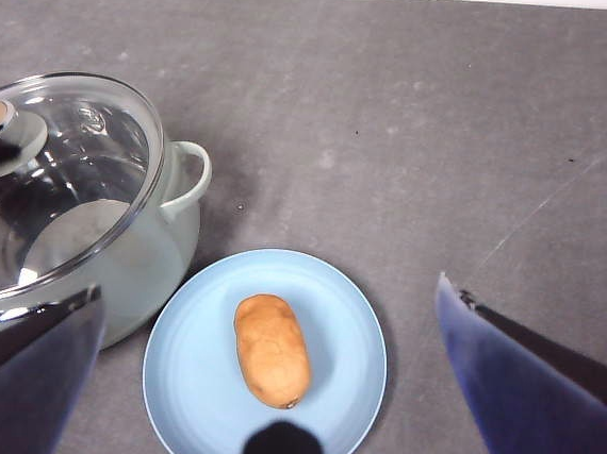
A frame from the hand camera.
Operator: If you flipped this picture across its vertical axis, on which side of the potato would the lid be: left or right?
Robot: Right.
Operator: If this photo were mirrored by mistake, on which side of the lid would the potato appear, right or left?
Robot: Left.
Operator: If a spotlight crossed the photo starting at the right edge, would it light the plate at pixel x=206, y=414 after or before lighting the centre?
Robot: After.
Operator: If the photo is cropped starting at the lower edge, would the potato be removed before the lid?
Robot: Yes.
